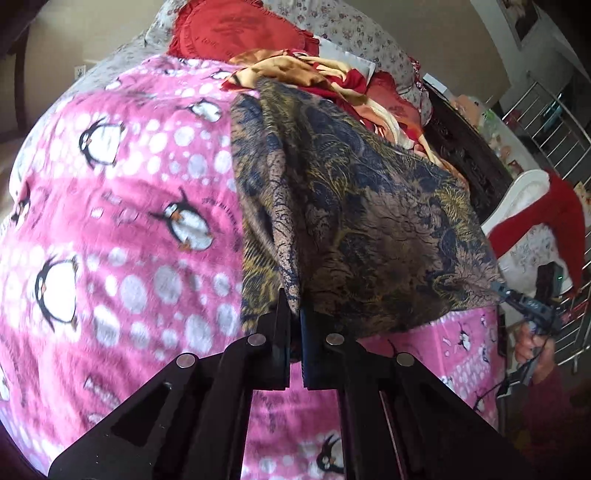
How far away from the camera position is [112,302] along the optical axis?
10.0 cm

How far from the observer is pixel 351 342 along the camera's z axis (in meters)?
0.08

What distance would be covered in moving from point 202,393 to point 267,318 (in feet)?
0.15

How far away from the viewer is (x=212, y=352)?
0.420 feet

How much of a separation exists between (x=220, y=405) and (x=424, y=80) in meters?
1.82

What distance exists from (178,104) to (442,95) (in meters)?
1.58

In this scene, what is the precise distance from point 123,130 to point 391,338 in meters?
0.34

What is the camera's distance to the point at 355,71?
309 millimetres

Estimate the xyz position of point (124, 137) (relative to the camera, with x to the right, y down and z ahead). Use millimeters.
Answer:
(-154, -96, 150)

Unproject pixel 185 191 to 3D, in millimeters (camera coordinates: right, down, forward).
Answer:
(-87, -41, 168)

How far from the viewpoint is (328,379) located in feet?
0.22

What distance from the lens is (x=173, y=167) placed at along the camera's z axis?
165 millimetres

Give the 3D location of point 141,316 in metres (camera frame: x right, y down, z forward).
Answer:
(-0.090, 0.044, 0.109)

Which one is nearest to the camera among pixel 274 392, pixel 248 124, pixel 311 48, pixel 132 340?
pixel 132 340

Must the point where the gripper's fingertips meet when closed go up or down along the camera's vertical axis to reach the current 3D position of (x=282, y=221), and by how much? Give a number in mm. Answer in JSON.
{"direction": "up", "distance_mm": 45}

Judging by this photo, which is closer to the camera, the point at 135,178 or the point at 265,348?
the point at 265,348

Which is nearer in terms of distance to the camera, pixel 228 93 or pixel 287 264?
pixel 287 264

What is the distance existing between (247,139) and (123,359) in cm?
17.9

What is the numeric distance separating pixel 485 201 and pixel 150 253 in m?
1.39

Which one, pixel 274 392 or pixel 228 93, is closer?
pixel 274 392

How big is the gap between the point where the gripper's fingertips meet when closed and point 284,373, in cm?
6.3

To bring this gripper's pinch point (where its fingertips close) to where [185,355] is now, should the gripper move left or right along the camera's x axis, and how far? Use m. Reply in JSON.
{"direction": "left", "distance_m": 0.039}

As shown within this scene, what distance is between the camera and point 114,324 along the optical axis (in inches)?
3.79

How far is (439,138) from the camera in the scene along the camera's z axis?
108.4cm

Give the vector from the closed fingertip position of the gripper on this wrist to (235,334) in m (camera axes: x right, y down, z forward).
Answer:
(-0.039, 0.028, 0.012)

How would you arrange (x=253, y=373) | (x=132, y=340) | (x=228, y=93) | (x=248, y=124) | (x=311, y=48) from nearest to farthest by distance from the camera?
(x=253, y=373)
(x=132, y=340)
(x=248, y=124)
(x=228, y=93)
(x=311, y=48)

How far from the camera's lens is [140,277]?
4.59 inches
